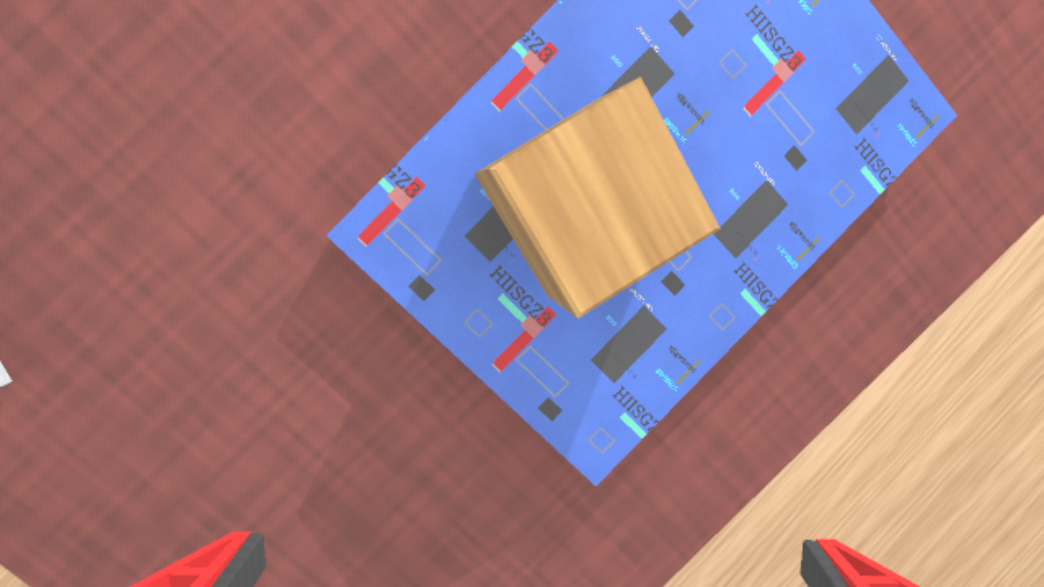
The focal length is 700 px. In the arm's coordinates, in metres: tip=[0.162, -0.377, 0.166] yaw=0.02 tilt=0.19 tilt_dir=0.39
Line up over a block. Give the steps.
Block: pixel (599, 199)
Where the gripper would land: (455, 327)
Error right in the image ≈ 0.039 m
Error up in the image ≈ 0.047 m
Image right, in the arm's axes = (cos(yaw), sin(yaw)) = (cos(0.02), sin(0.02)) = (1.000, 0.020)
Image up, in the arm's axes = (-sin(yaw), cos(yaw)) = (-0.020, 1.000)
Move = error right · image right + error up · image up = 0.039 · (1.000, 0.020) + 0.047 · (-0.020, 1.000) = (0.038, 0.048) m
Target = tip + move = (0.162, -0.377) + (0.038, 0.048) = (0.200, -0.329) m
Length of the move = √(0.038² + 0.048²) = 0.061 m
Lined up already (within 0.02 m)? 0.061 ≥ 0.02, so no
